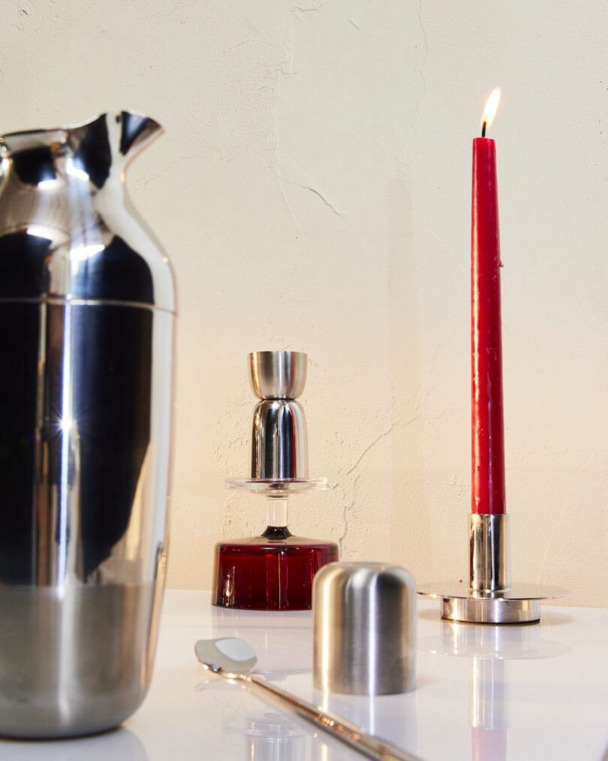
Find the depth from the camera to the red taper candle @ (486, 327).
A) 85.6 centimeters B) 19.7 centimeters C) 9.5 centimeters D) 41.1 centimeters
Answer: A) 85.6 centimeters
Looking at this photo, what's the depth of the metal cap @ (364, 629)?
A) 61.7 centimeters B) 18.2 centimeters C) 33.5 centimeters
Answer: A) 61.7 centimeters
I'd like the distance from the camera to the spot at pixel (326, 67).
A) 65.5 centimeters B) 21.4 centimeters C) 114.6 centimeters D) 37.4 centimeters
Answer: C) 114.6 centimeters
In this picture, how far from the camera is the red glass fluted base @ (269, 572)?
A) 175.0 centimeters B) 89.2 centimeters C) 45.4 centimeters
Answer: B) 89.2 centimeters
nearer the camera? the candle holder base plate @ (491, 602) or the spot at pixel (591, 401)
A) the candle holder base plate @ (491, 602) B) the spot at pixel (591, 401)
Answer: A) the candle holder base plate @ (491, 602)
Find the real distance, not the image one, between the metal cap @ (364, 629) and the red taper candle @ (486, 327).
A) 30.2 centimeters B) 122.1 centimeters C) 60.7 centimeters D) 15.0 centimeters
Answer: A) 30.2 centimeters
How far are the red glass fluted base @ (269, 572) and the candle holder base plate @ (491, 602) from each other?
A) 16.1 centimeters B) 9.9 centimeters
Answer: A) 16.1 centimeters
